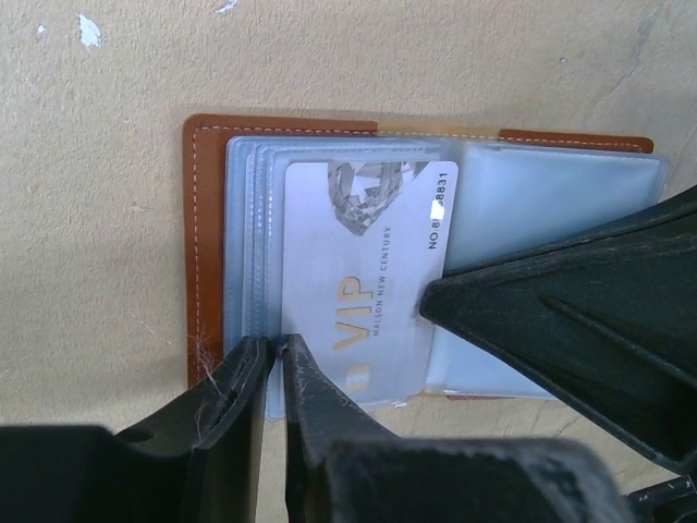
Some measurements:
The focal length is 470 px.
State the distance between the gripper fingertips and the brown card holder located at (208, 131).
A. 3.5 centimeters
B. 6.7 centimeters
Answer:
B. 6.7 centimeters
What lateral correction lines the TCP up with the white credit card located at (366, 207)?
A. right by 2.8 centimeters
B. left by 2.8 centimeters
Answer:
A. right by 2.8 centimeters
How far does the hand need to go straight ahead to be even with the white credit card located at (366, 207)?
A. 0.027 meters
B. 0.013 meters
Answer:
A. 0.027 meters
